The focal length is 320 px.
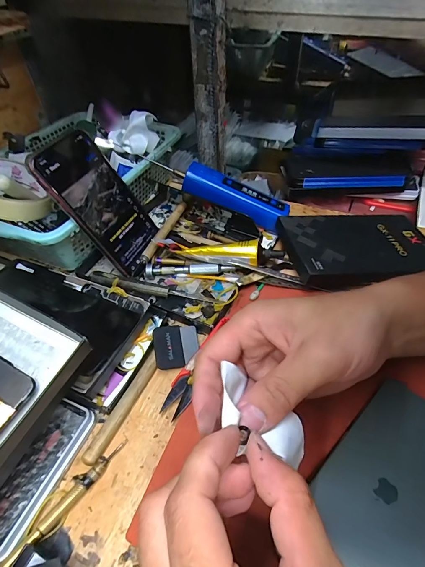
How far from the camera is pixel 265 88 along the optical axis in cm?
74.8

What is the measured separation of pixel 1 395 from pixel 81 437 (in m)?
0.08

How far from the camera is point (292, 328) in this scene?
195 millimetres

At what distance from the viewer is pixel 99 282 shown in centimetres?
31.9

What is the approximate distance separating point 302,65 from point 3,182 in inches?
25.98

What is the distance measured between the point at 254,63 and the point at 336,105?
263 mm

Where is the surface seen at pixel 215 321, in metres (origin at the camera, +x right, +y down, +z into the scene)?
(0.003, 0.037, 0.306)

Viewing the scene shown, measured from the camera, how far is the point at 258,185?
0.60m

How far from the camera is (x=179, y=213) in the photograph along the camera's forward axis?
389 millimetres

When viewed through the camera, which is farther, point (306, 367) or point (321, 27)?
point (321, 27)

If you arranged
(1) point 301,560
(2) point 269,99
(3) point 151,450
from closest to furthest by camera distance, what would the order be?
(1) point 301,560
(3) point 151,450
(2) point 269,99

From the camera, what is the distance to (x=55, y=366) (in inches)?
8.06

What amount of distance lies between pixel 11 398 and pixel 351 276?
290 millimetres

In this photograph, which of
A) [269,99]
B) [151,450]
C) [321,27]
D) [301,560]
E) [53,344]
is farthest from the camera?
[269,99]

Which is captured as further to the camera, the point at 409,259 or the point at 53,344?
the point at 409,259

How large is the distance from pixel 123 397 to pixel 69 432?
0.04 meters

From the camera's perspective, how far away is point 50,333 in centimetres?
21.7

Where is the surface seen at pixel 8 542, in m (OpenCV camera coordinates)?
(-0.127, 0.162, 0.197)

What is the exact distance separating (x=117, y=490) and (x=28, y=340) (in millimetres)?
123

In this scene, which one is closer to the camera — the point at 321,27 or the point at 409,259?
the point at 321,27

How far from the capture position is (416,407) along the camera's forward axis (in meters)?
0.24

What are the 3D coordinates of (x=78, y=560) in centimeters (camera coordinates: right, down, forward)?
(-8.5, 17.5, 20.0)

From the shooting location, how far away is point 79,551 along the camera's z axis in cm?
20.3
